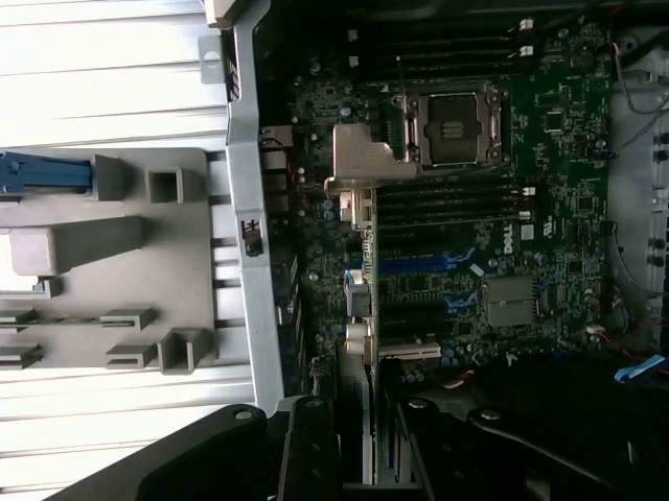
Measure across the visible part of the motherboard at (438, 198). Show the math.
Physical size ≈ 29.4 cm
Edge pixels: (435, 32), (441, 365)
Size in pixels = sqrt((441 - 435)^2 + (365 - 32)^2) = 333 px
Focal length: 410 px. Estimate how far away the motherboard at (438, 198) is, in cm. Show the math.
Distance = focal length * physical size / size in pixels = 410 * 29.4 / 333 = 36.2 cm
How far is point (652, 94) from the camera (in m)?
0.371
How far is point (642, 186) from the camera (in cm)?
38.5
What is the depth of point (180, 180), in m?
0.335
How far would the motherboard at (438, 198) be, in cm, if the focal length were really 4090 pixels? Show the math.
Distance = focal length * physical size / size in pixels = 4090 * 29.4 / 333 = 361.1 cm
